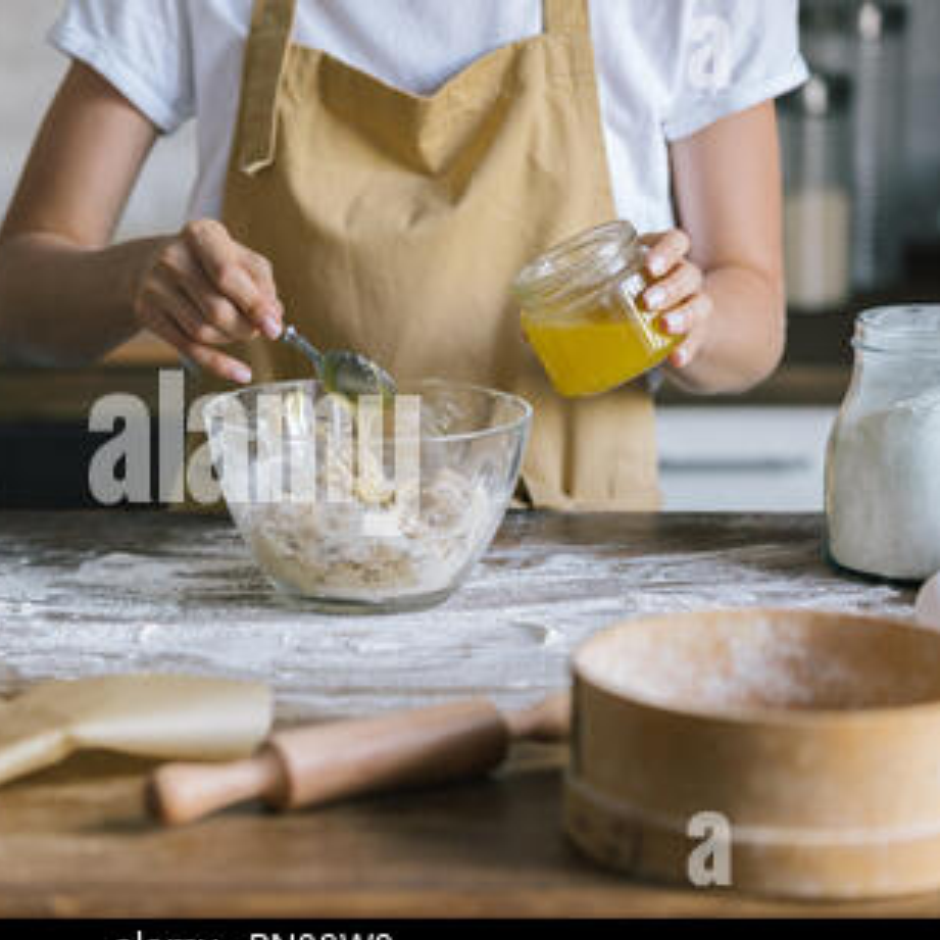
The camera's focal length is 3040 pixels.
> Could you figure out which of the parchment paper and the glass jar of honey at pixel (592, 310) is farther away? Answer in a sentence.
Comparing how far the parchment paper and the glass jar of honey at pixel (592, 310) are from the camera, the farther is the glass jar of honey.
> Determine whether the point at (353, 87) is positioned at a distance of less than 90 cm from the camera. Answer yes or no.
No
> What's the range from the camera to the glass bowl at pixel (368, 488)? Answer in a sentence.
From the viewpoint of this photo, the glass bowl at pixel (368, 488) is 173 cm away.
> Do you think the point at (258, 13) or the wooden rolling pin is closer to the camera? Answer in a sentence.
Weighing the point at (258, 13) against the wooden rolling pin for camera distance, the nearer is the wooden rolling pin.
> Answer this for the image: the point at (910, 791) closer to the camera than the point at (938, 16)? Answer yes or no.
Yes
